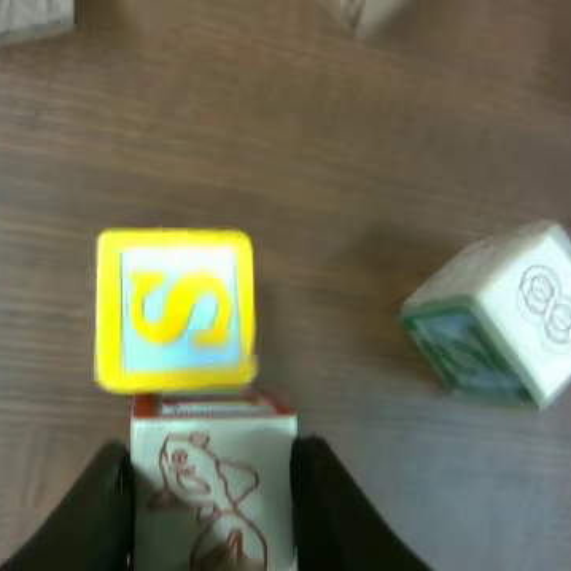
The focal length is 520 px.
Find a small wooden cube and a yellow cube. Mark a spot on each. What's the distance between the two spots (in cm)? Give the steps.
Small wooden cube: pixel (511, 317), depth ~ 11.2 cm
Yellow cube: pixel (175, 295), depth ~ 10.1 cm
Difference in the image plane ~ 7.2 cm
Depth difference = 11.2 - 10.1 = 1.1 cm
Distance = sqrt(difference in the image plane**2 + depth difference**2) = sqrt(7.2**2 + 1.1**2) = 7.3 cm
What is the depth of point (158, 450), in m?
0.09
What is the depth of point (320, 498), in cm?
7.1
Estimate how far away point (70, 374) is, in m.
0.12
